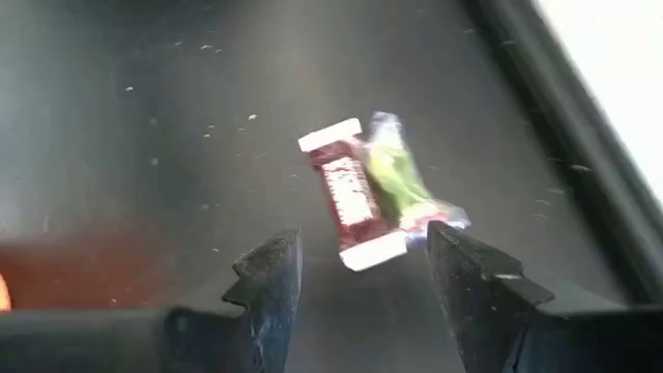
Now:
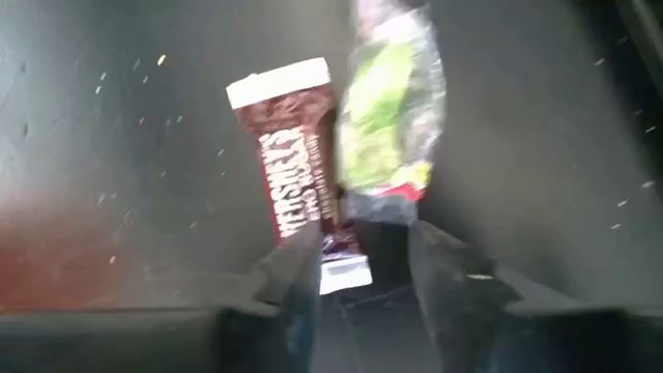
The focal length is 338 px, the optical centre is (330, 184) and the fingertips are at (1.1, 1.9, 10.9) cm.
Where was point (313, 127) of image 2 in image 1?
[355, 157]
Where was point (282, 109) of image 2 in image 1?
[335, 149]
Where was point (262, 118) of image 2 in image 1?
[323, 155]
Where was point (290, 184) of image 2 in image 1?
[345, 191]
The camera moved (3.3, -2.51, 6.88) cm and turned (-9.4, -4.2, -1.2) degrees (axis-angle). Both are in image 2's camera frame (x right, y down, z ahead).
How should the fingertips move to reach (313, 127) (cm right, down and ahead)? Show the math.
Same point in image 1: (355, 157)
Lens distortion: small
Without the rotation = (355, 157) rotated by (9.4, 4.2, 1.2) degrees = (382, 100)
Shift in x = 382 - 313 = 69 px
Pixels from centre = 382 - 330 = 52 px
Depth = (focal length × move right - pixels from centre × move ahead) / shift = (338 × 3.3 - 52 × 6.88) / 69 = (1115.4 - 357.76) / 69 = 757.64 / 69 = 11.0 cm
Right of the camera = (x - centre x) × depth / focal length = (313 - 330) × 11.0 / 338 = -0.6 cm
Down from the camera = (y - centre y) × depth / focal length = (127 - 184) × 11.0 / 338 = -1.9 cm
Offset = (right, down, depth) - fingertips = (-0.6, -1.9, 11.0) - (1.1, 1.9, 10.9) = (-1.7, -3.8, 0.1) cm
Would the fingertips close on that exact spot? no
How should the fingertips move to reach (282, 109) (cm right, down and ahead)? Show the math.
Same point in image 1: (335, 149)
Lens distortion: small
Without the rotation = (335, 149) rotated by (9.4, 4.2, 1.2) degrees = (362, 92)
Shift in x = 362 - 282 = 80 px
Pixels from centre = 362 - 330 = 32 px
Depth = (focal length × move right - pixels from centre × move ahead) / shift = (338 × 3.3 - 32 × 6.88) / 80 = (1115.4 - 220.16) / 80 = 895.24 / 80 = 11.2 cm
Right of the camera = (x - centre x) × depth / focal length = (282 - 330) × 11.2 / 338 = -1.6 cm
Down from the camera = (y - centre y) × depth / focal length = (109 - 184) × 11.2 / 338 = -2.5 cm
Offset = (right, down, depth) - fingertips = (-1.6, -2.5, 11.2) - (1.1, 1.9, 10.9) = (-2.7, -4.4, 0.3) cm
Would the fingertips close on that exact spot? no
